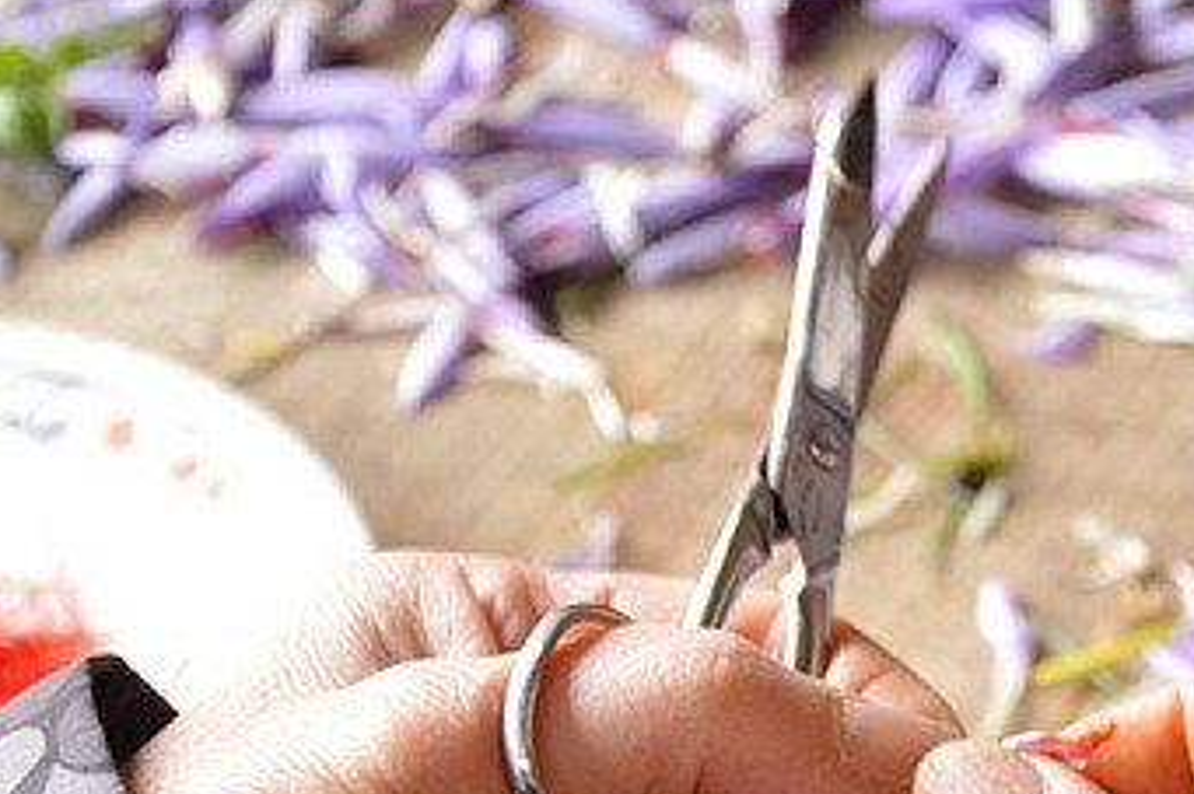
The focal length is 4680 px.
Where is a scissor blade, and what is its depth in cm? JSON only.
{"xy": [898, 257], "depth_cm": 62.6}
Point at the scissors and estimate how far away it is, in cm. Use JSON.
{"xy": [817, 400], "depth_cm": 60.7}
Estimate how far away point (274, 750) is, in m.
0.578
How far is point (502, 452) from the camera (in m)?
0.812
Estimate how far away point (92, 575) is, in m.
0.771
